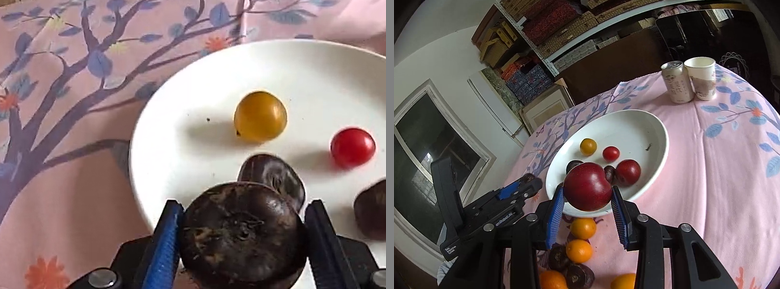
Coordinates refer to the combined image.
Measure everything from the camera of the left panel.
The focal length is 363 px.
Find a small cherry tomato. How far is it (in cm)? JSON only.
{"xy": [352, 148], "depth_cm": 23.5}
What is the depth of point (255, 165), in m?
0.202
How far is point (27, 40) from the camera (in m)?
0.385
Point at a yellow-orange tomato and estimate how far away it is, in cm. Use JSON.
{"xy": [260, 115], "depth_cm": 24.7}
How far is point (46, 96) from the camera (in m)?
0.307
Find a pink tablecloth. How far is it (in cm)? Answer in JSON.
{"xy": [60, 100], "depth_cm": 30.3}
